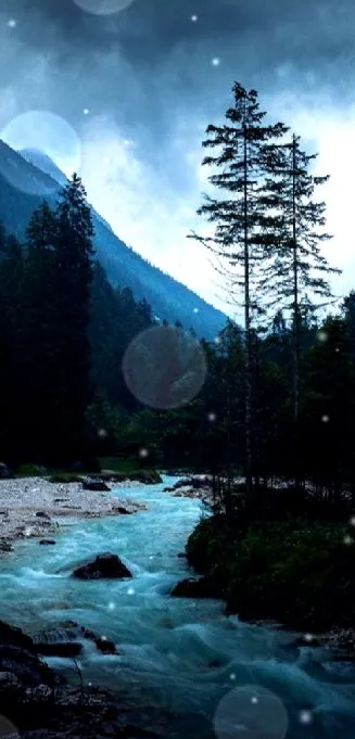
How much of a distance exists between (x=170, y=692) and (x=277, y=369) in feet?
76.6

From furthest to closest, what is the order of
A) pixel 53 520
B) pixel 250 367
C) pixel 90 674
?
pixel 53 520
pixel 250 367
pixel 90 674

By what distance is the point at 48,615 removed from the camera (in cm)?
1217

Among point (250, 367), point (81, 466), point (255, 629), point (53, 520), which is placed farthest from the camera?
point (81, 466)

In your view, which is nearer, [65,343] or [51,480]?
[51,480]

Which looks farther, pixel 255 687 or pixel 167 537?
pixel 167 537

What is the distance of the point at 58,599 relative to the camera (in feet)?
44.3

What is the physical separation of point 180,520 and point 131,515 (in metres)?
2.51

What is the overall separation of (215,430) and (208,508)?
47.1ft

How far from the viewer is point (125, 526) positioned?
25.8 meters

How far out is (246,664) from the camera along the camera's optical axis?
1002cm

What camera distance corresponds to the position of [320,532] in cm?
1607

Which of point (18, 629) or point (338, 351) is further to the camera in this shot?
point (338, 351)

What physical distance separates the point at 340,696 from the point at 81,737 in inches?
152

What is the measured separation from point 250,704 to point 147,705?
53.8 inches

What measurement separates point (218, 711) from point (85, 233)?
198 ft

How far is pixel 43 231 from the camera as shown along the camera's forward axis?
2920 inches

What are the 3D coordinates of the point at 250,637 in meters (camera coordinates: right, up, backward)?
(1.26, -4.63, -11.40)

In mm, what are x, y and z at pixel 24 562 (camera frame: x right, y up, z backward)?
(-4029, -5072, -17221)

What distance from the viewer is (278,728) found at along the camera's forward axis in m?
7.78

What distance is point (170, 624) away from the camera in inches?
476

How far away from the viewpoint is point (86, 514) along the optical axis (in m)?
28.7

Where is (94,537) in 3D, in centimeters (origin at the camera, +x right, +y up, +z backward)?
(-282, -573, -2232)
